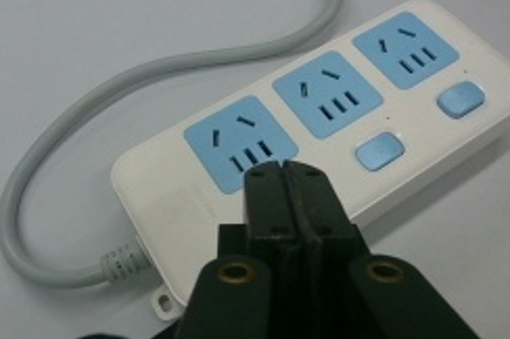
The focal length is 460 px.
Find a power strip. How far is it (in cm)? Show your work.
Pixel: (389, 103)
Opposite edges: (284, 68), (367, 223)
Apparent size = √((367 - 284)² + (223 - 68)²) = 176 px
Actual size ≈ 7.3 cm
Depth = focal length · actual size / apparent size = 460 · 7.3 / 176 = 19.1 cm
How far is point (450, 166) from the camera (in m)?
0.187
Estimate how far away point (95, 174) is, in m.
0.207
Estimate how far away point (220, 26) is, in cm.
24.8
